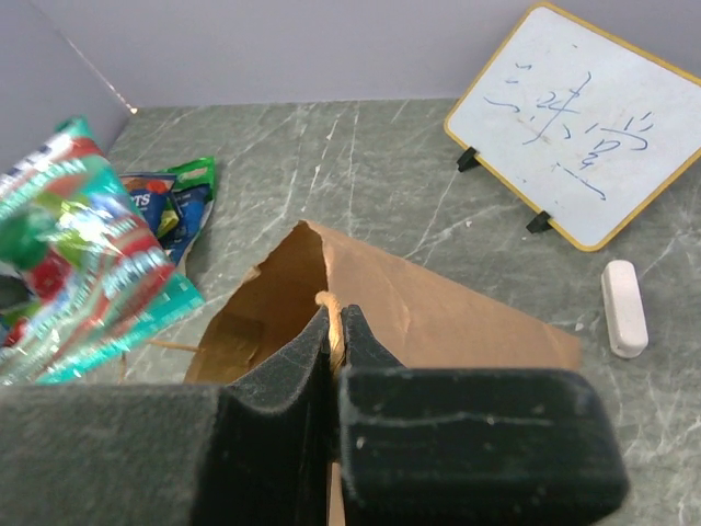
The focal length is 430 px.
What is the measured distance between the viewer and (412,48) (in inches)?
26.87

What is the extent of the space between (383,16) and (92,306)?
604 millimetres

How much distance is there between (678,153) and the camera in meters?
0.462

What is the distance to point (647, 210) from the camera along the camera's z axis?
1.788 ft

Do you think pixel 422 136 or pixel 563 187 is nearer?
pixel 563 187

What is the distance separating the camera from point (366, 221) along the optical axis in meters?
0.646

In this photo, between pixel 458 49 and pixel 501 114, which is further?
pixel 458 49

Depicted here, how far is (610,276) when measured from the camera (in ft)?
1.572

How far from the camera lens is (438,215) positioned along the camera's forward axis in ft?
2.033

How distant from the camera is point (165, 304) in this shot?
0.231 meters

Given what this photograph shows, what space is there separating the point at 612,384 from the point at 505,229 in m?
0.226

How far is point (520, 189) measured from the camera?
572 millimetres

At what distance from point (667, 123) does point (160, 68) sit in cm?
86.0

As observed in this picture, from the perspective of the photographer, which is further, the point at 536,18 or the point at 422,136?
the point at 422,136

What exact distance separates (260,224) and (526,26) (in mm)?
483

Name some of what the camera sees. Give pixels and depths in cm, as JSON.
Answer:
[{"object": "small white eraser", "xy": [624, 307], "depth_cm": 45.8}]

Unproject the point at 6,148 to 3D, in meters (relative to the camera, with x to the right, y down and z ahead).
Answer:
(-0.625, -0.197, 0.754)

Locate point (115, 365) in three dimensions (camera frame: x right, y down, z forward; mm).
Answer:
(-359, 156, 630)
